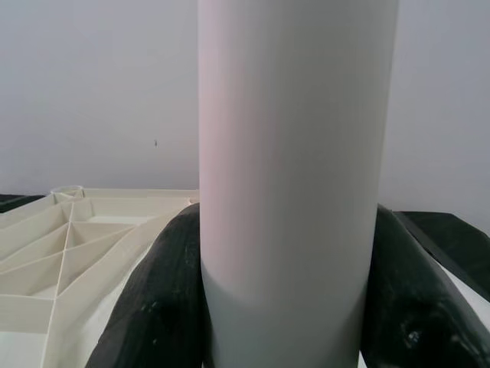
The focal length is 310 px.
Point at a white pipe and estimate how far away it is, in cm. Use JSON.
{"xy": [295, 70], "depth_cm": 5.4}
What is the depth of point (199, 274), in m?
0.065
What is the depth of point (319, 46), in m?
0.054
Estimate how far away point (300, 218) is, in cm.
5.6
